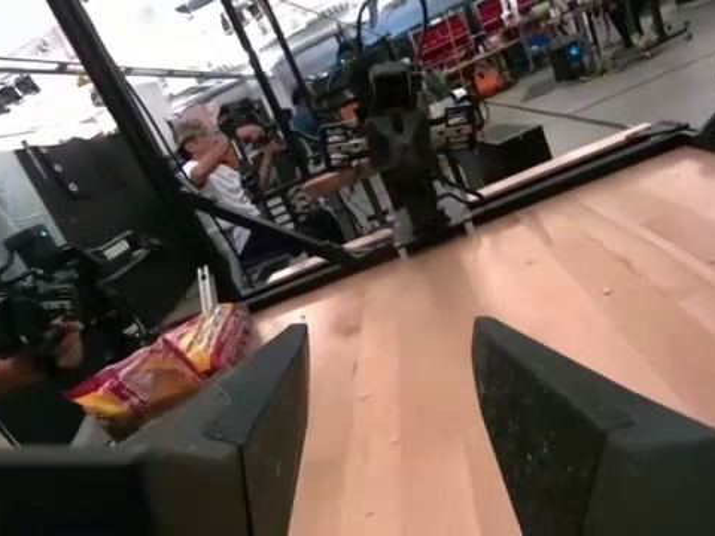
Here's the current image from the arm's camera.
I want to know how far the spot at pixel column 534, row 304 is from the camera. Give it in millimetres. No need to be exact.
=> 475 millimetres
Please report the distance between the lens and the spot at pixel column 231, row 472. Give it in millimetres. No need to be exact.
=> 60 millimetres
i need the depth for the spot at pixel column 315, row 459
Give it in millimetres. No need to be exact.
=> 398 millimetres
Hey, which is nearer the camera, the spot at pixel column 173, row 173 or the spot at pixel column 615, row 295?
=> the spot at pixel column 615, row 295
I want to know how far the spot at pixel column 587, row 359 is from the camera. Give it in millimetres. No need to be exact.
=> 371 millimetres
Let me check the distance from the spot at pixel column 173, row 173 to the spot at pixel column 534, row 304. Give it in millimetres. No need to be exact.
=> 574 millimetres
